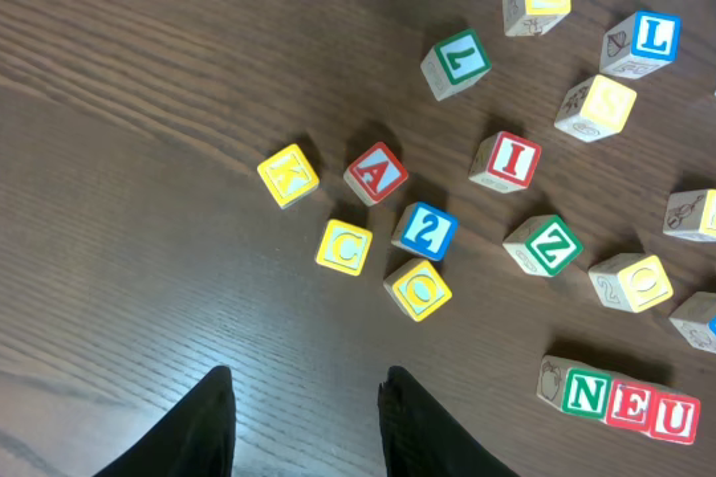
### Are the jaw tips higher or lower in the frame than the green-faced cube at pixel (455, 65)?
Lower

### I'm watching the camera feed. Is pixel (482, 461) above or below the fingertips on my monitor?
Below

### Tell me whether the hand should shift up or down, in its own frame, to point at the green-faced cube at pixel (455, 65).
up

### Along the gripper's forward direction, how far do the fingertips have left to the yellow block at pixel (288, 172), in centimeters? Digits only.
19.4

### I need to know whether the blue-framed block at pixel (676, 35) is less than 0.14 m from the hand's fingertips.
No

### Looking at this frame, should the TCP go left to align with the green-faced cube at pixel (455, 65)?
No

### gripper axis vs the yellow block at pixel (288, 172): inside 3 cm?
Yes

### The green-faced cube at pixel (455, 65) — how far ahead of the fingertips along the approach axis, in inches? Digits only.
8.9

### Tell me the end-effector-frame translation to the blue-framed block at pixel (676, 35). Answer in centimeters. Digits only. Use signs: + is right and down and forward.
[24.5, -6.9, 24.1]

